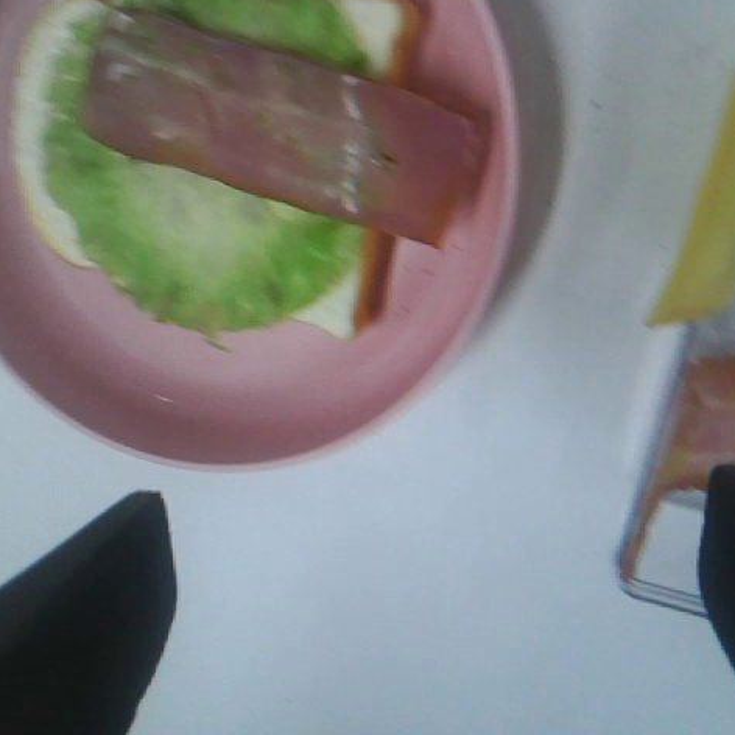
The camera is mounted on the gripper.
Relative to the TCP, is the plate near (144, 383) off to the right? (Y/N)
N.
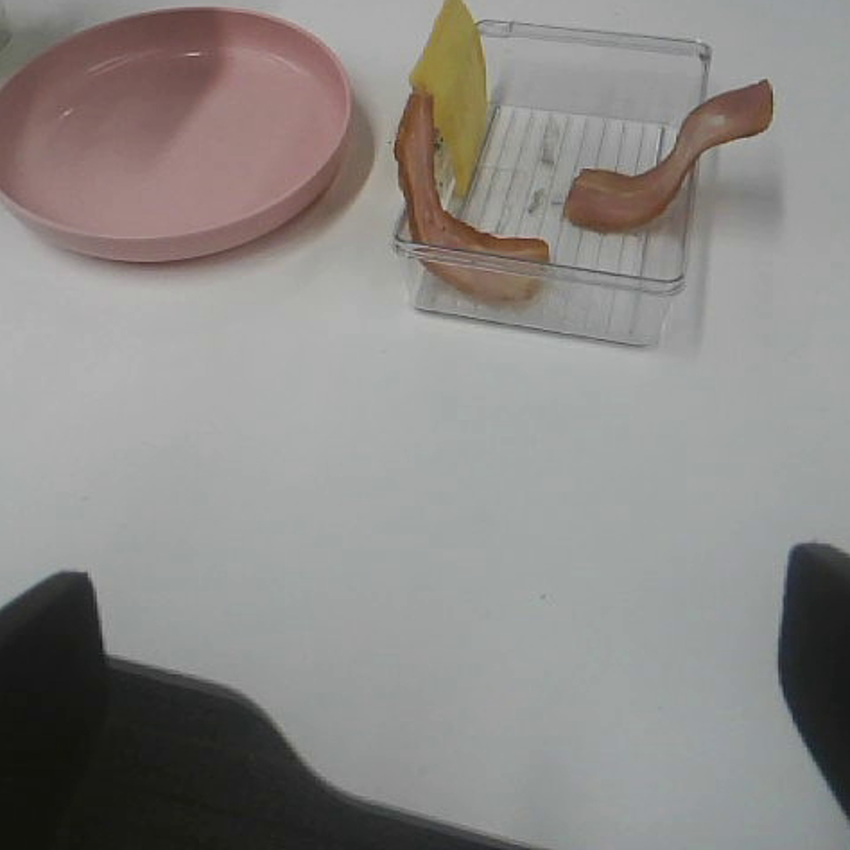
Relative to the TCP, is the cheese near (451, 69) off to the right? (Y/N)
Y.
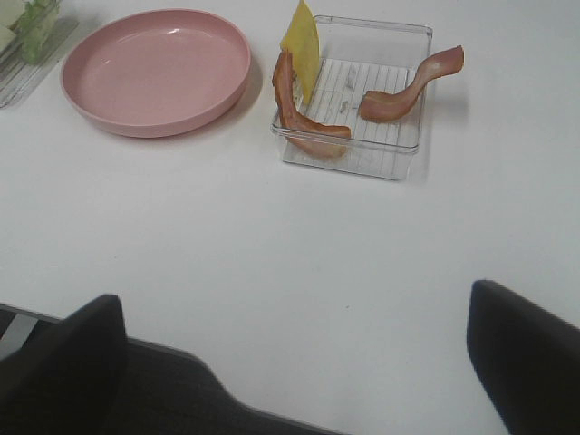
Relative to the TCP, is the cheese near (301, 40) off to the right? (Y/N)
Y.
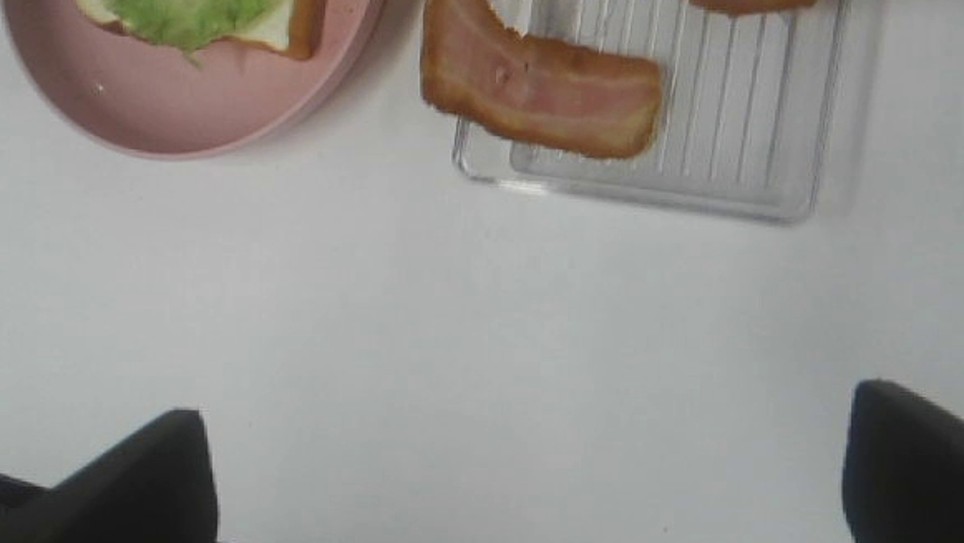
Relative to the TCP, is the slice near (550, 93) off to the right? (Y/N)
Y.
